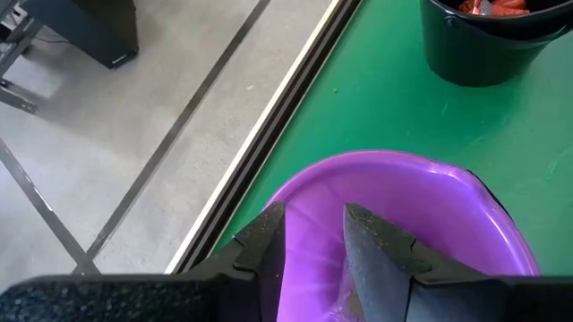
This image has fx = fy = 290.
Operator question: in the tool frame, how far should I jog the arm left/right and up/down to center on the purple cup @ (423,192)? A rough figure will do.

Right 8 cm, down 3 cm.

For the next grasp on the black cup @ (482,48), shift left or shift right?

right

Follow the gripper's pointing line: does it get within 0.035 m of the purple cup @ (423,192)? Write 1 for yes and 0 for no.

0

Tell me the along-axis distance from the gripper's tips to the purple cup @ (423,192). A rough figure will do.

Approximately 8 cm.

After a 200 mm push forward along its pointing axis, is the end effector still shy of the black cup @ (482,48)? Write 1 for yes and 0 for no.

0

